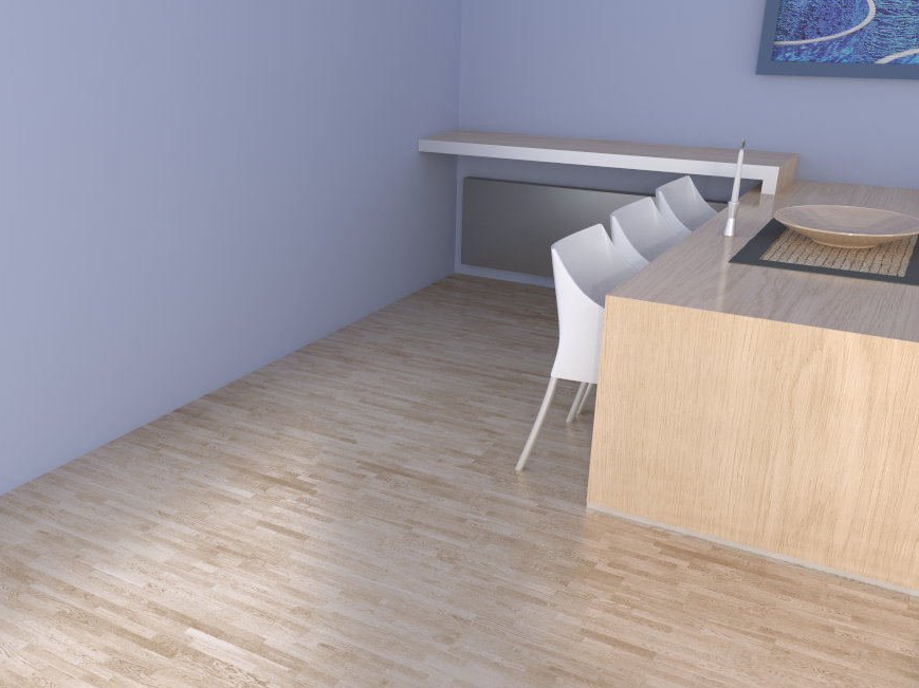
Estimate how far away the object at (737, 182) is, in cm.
339.8
